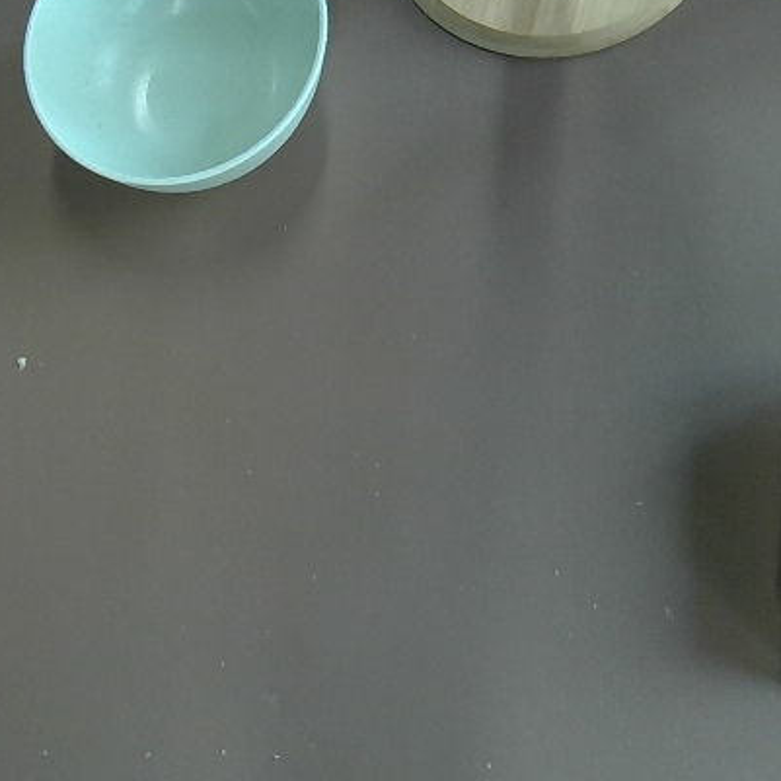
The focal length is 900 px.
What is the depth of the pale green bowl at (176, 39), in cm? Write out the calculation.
True span ≈ 13.2 cm
Opposite edges: (26, 43), (324, 43)
Span in the image = 324 - 26 = 298 px
Depth = focal length * true span / span in the image = 900 * 13.2 / 298 = 39.9 cm
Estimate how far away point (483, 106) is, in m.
0.413
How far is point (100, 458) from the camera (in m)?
0.413
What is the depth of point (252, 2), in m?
0.418
